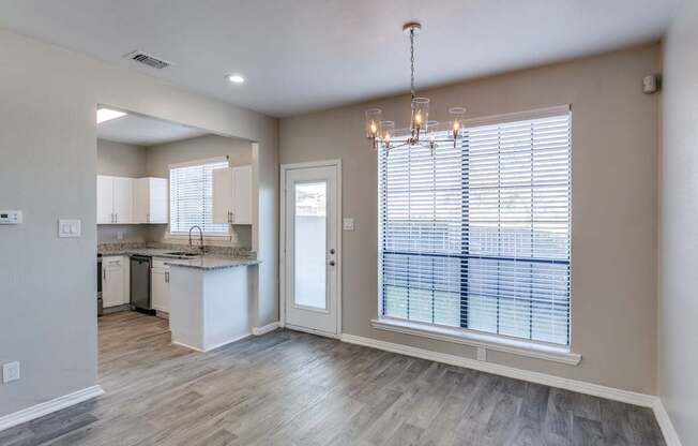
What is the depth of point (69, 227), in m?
2.896
